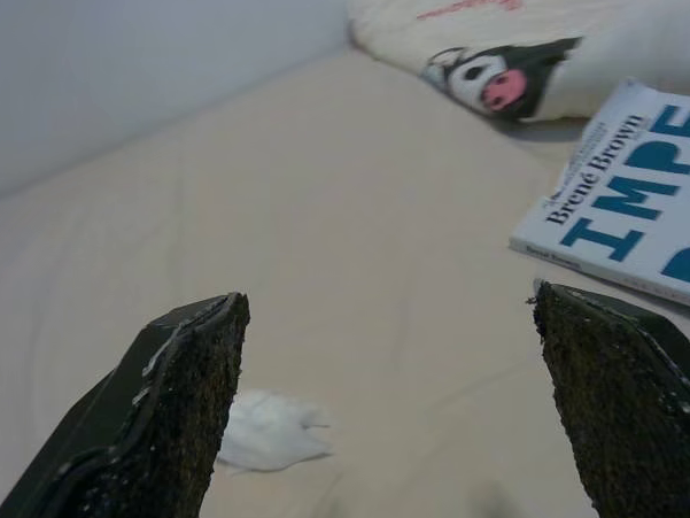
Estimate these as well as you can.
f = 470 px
How much farther into the scene does point column 389, row 2 lie than point column 622, row 25?

45 centimeters

If I'm looking through this camera, how far away is point column 537, row 37?

47 centimeters

What is the direct line distance between point column 177, row 397 and point column 537, row 37?

52 centimeters

Which of point column 32, row 323 and point column 632, row 140 is at the greater distance from the camera?

Point column 32, row 323

please estimate depth for point column 177, row 397

7 centimeters

distance from camera to point column 324, row 517?

22 centimeters

